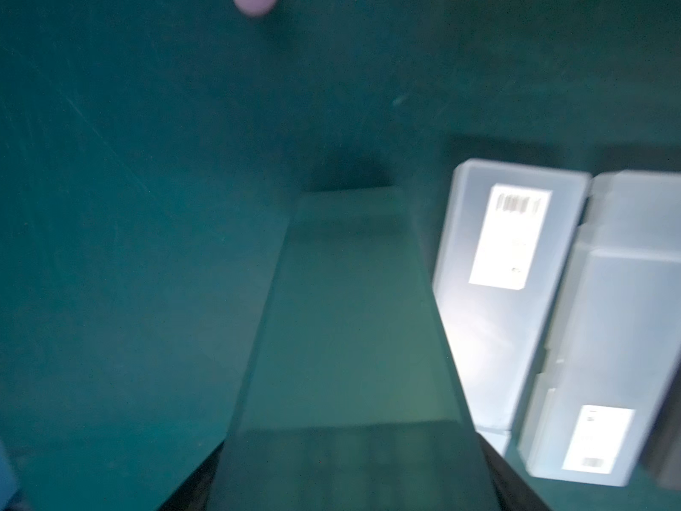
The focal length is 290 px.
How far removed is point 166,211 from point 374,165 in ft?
0.509

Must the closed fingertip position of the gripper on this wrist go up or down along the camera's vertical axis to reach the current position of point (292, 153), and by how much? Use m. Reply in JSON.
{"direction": "up", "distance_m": 0.118}

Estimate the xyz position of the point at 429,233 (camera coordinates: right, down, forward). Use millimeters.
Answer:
(64, -14, 199)

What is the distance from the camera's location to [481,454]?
58mm

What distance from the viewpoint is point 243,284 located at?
22.6 centimetres

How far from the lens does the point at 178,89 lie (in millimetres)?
198

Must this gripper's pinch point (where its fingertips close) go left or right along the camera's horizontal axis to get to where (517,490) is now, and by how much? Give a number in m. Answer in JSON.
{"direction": "right", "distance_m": 0.035}

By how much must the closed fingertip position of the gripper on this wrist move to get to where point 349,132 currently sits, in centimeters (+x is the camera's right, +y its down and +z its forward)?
(0.0, -12.9, 9.7)

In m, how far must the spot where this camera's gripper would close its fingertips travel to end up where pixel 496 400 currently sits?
0.159

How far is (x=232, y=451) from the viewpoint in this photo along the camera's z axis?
6.3 cm

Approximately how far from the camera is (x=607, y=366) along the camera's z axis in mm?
183

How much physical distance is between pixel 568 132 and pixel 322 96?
0.155m

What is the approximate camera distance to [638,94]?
162mm

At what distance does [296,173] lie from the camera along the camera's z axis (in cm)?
20.0

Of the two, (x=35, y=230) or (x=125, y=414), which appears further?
(x=125, y=414)

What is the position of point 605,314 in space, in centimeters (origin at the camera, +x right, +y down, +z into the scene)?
(17.4, 3.6, 17.5)

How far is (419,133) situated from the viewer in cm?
18.4

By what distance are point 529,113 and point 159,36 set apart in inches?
9.21

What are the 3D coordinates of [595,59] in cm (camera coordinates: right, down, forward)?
(14.8, -10.6, 16.1)

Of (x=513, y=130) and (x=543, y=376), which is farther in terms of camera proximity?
(x=543, y=376)

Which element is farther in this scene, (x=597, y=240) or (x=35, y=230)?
(x=35, y=230)

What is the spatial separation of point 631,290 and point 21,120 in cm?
42.3

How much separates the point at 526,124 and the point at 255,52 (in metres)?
0.173

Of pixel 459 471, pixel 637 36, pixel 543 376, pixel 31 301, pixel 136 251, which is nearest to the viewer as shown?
pixel 459 471

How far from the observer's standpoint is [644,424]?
0.190m

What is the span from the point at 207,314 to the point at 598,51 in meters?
0.308

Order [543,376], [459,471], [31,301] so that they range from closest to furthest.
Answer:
[459,471] < [543,376] < [31,301]
